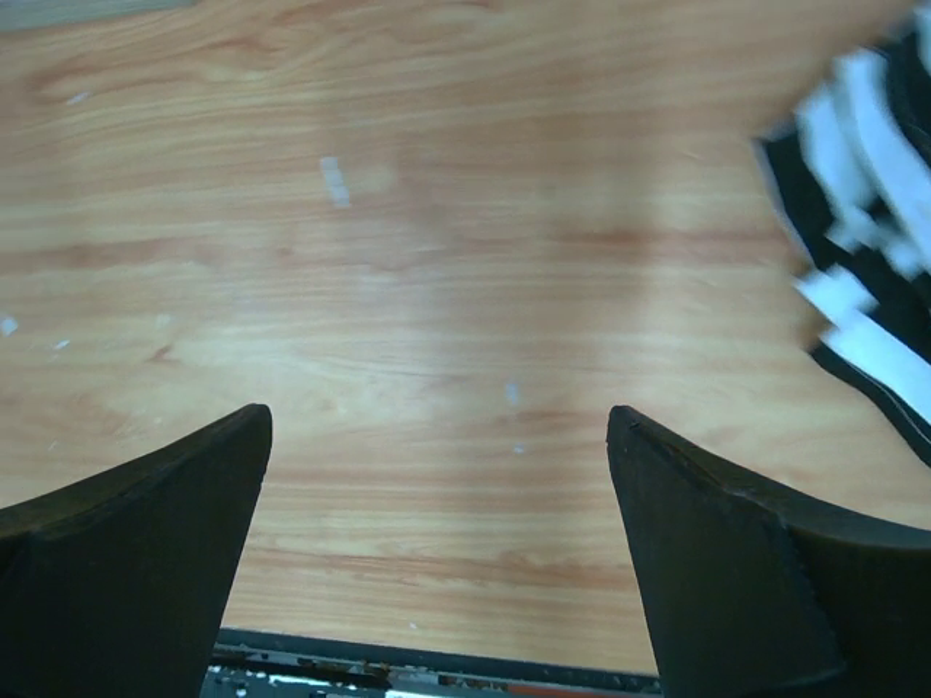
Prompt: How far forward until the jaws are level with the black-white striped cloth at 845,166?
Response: Approximately 0.124 m.

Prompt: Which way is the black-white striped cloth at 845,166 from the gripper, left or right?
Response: My answer: right.

